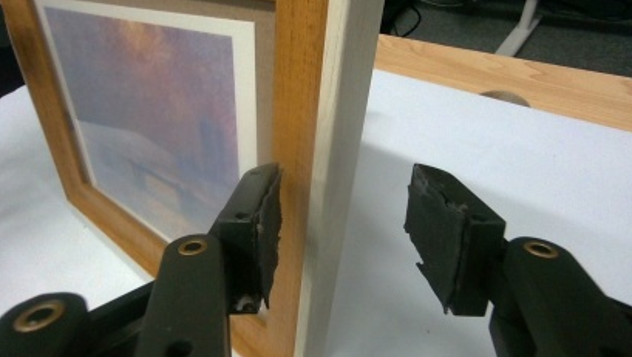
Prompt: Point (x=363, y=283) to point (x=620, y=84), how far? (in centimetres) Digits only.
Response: 30.9

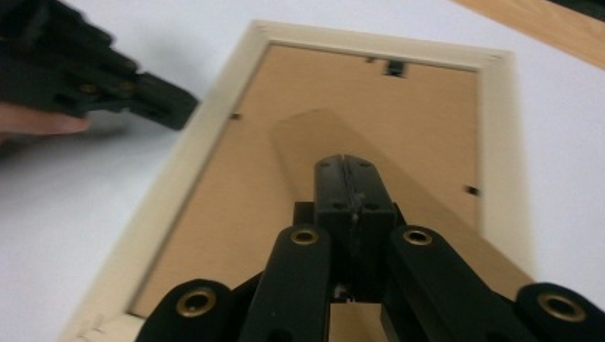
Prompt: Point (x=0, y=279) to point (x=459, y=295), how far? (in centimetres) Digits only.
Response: 23.6

